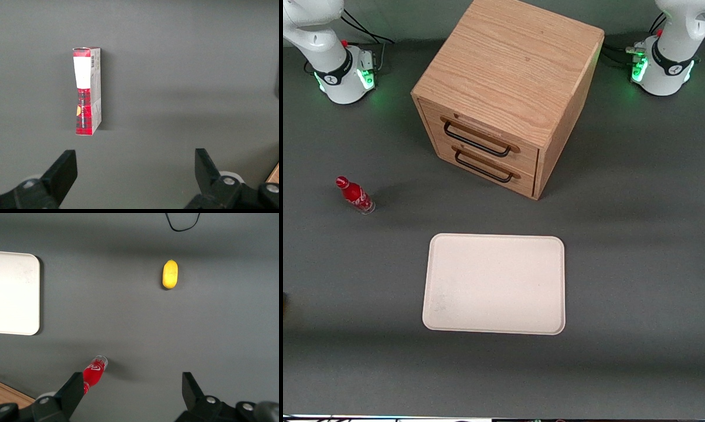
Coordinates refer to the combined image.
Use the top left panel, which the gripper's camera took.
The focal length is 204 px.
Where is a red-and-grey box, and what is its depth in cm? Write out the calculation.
Position in the image: (87, 91)
Edges: (86, 47), (89, 135)
Apparent span = √((89 - 86)² + (135 - 47)²) = 88 px
Physical span ≈ 19.9 cm
Distance = focal length · physical span / apparent span = 204 · 19.9 / 88 = 46.1 cm
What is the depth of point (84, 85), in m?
0.440
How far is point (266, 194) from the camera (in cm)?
8.9
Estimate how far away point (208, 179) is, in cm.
10.5
